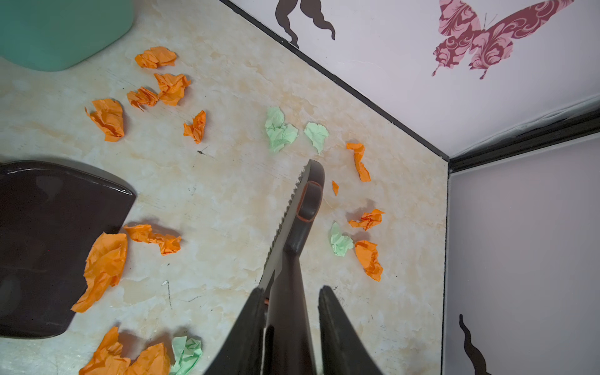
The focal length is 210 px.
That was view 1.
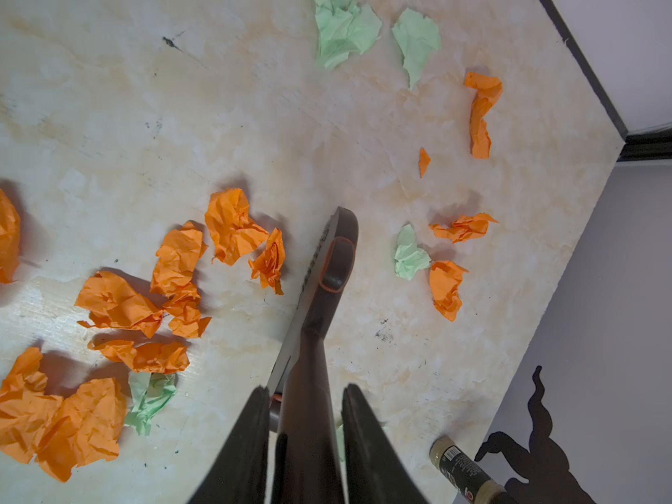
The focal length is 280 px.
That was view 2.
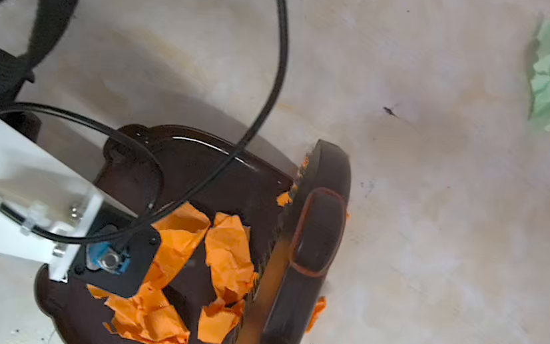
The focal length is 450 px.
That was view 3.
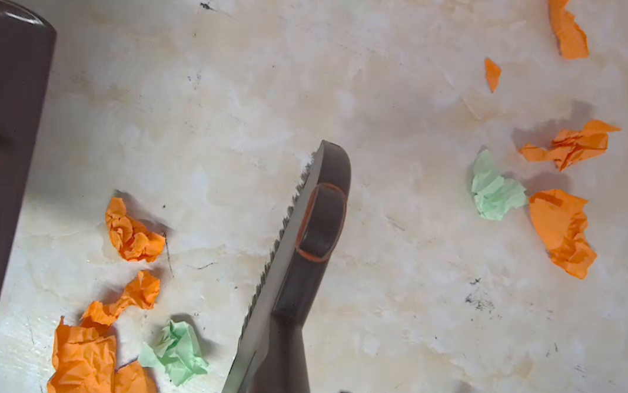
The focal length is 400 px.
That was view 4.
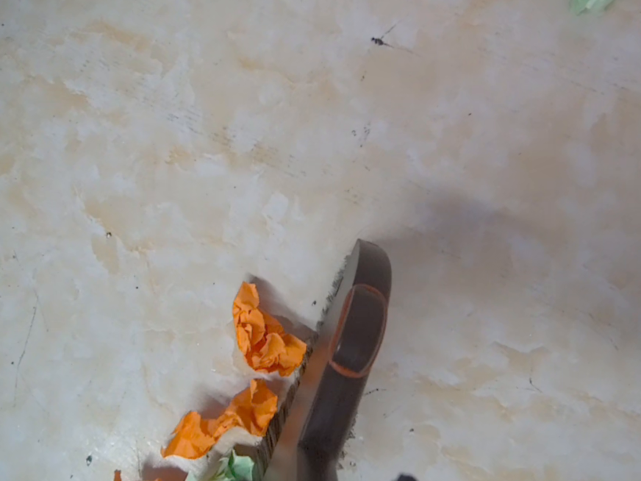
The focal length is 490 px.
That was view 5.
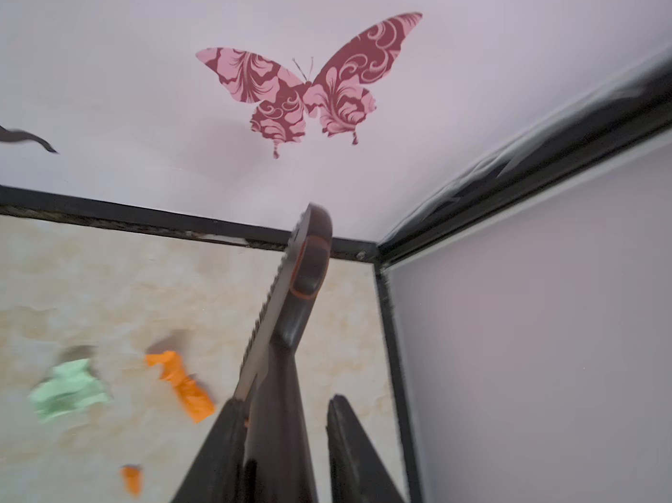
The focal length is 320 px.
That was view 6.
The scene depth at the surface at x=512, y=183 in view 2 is 38.4 centimeters.
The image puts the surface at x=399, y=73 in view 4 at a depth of 34.9 centimeters.
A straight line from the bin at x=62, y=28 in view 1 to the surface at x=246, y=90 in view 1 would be 23.9 centimeters long.
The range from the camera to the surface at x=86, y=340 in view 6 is 29.2 centimeters.
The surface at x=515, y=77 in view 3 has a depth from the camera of 37.0 centimeters.
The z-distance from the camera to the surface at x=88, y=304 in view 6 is 30.2 centimeters.
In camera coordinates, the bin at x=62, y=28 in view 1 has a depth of 25.1 centimeters.
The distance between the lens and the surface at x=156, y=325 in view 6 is 33.2 centimeters.
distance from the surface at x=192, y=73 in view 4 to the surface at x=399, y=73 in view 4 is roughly 17.6 centimeters
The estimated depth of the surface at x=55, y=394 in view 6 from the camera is 26.8 centimeters.
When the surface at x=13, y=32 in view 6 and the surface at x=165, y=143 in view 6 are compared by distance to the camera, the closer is the surface at x=13, y=32 in view 6.
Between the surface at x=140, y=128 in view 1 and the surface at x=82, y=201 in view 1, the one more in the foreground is the surface at x=82, y=201 in view 1.
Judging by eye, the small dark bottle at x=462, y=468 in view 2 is 37.5 centimeters from the camera.
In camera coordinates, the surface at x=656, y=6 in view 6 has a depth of 26.9 centimeters.
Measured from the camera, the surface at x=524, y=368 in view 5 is 26.8 centimeters away.
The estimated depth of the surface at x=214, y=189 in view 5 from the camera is 31.1 centimeters.
